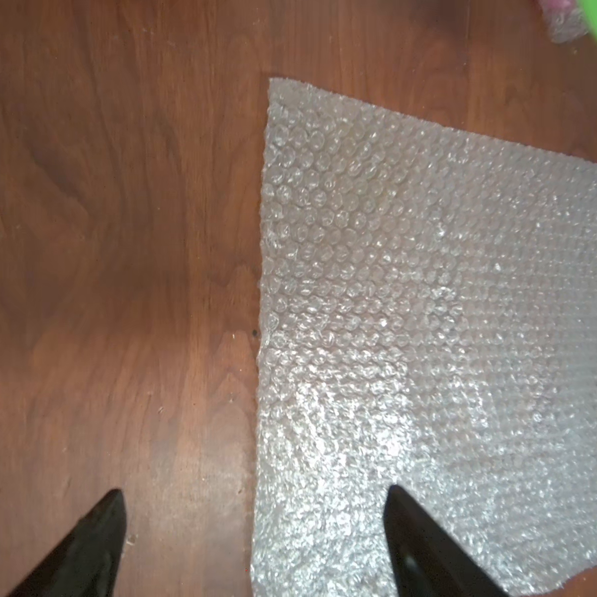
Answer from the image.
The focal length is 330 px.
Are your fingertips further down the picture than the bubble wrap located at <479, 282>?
yes
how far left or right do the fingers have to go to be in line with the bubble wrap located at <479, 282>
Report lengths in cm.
14.7 cm right
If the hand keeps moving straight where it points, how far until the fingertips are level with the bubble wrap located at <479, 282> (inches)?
5.6 in
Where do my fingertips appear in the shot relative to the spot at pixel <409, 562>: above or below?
above
